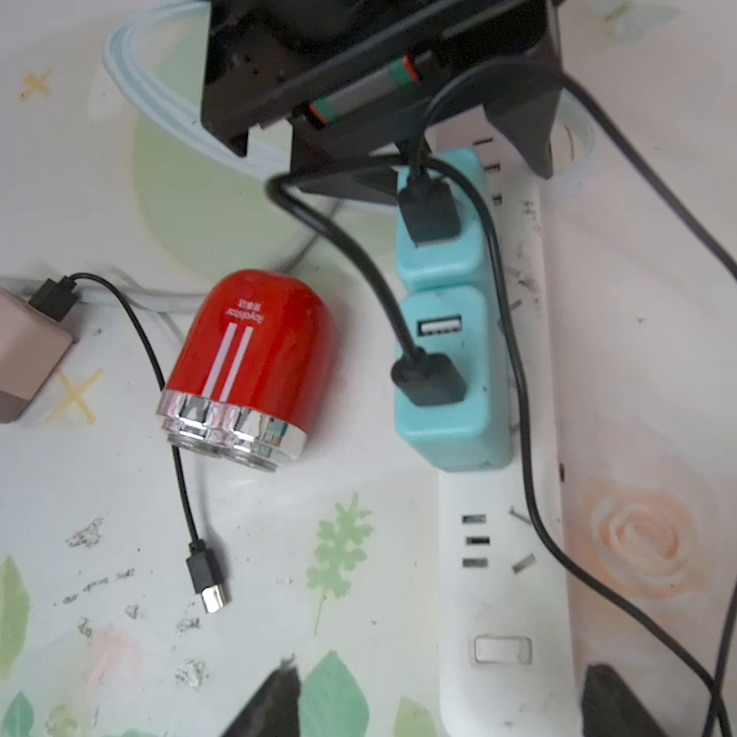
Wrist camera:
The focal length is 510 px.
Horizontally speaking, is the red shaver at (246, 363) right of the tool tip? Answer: no
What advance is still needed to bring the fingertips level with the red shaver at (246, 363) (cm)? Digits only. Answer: 10.8
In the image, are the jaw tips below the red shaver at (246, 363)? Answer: yes
